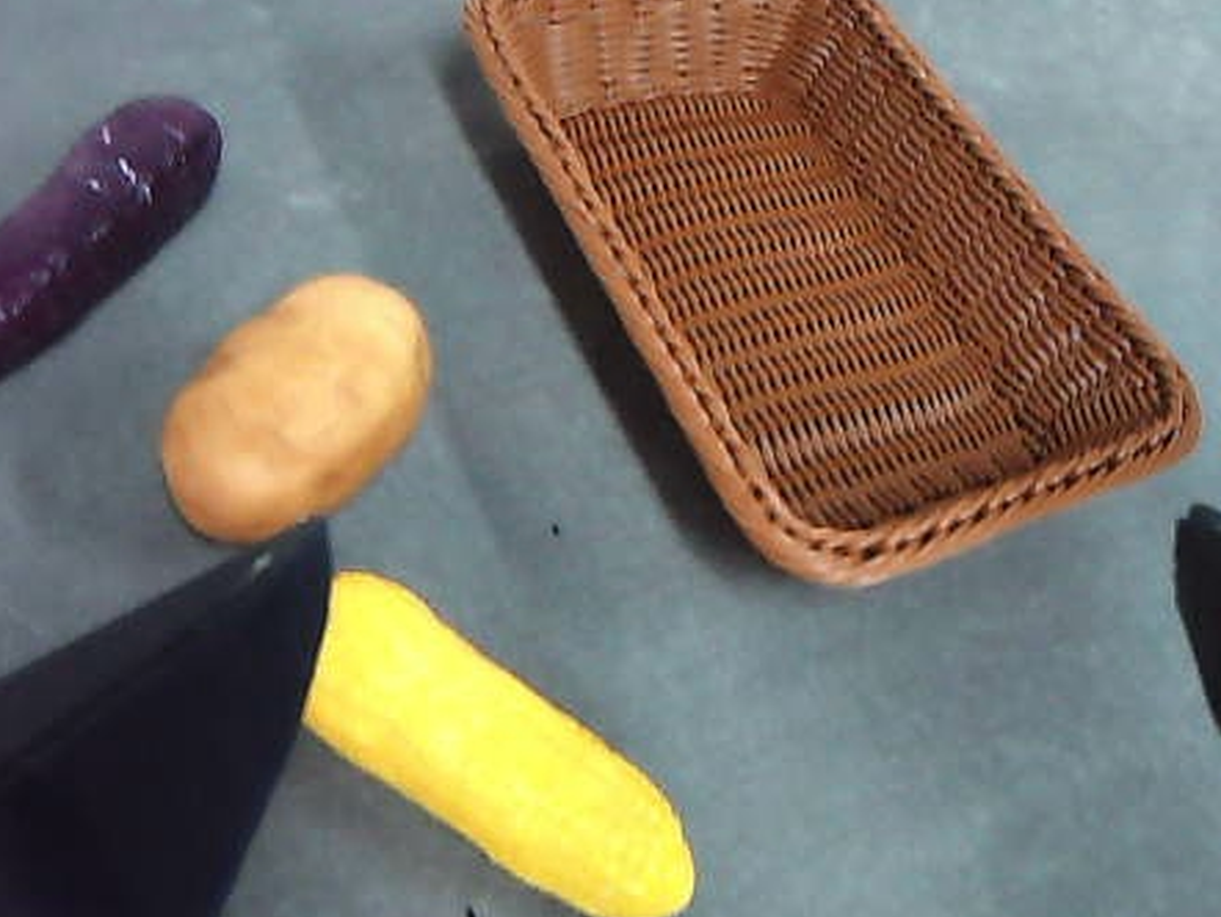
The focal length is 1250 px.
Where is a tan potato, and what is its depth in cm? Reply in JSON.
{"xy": [296, 410], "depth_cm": 36.4}
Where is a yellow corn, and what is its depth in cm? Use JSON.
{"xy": [495, 747], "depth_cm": 33.1}
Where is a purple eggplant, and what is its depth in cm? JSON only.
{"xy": [48, 269], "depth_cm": 40.1}
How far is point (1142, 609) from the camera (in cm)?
47.2
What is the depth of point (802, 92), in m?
0.598
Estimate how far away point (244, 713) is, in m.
0.110
